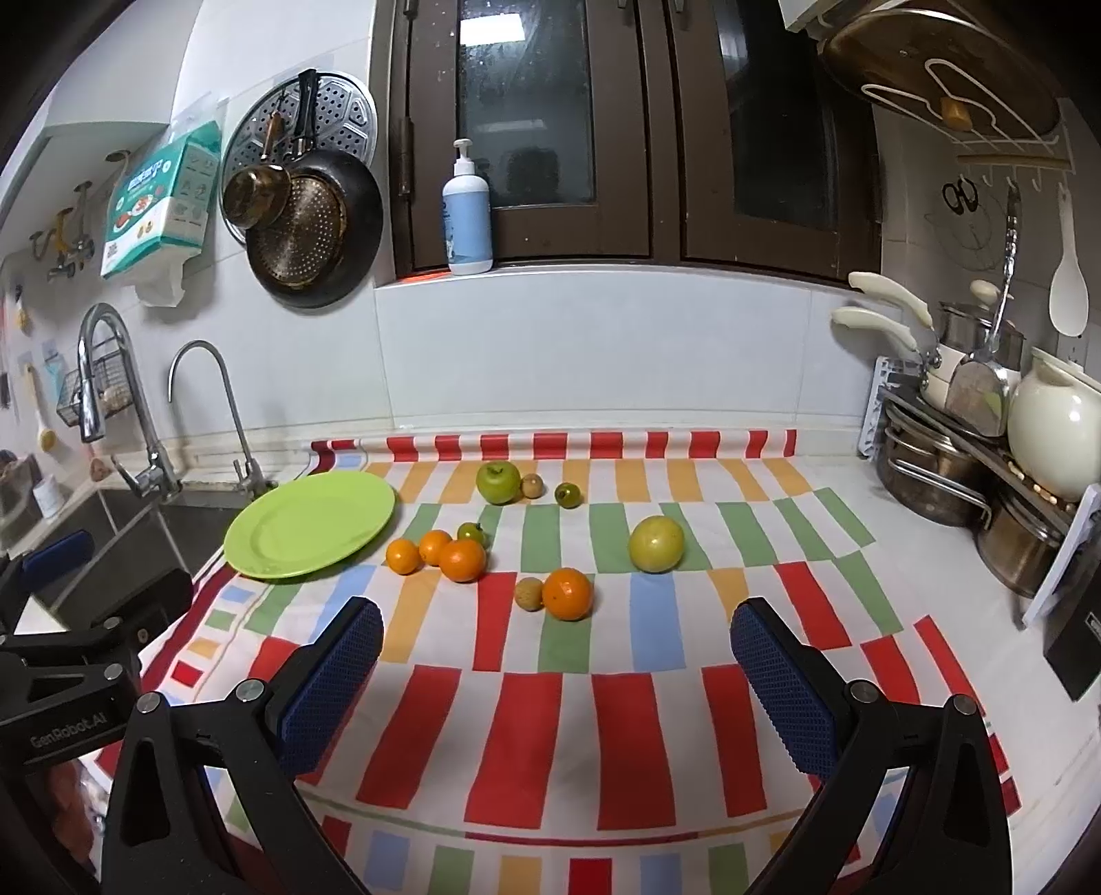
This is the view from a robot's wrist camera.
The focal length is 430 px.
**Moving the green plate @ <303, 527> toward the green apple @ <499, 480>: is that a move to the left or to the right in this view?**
right

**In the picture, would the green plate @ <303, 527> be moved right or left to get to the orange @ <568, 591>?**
right

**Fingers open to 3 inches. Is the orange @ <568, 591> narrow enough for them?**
Yes.

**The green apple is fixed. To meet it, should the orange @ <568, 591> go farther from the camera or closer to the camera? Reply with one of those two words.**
farther

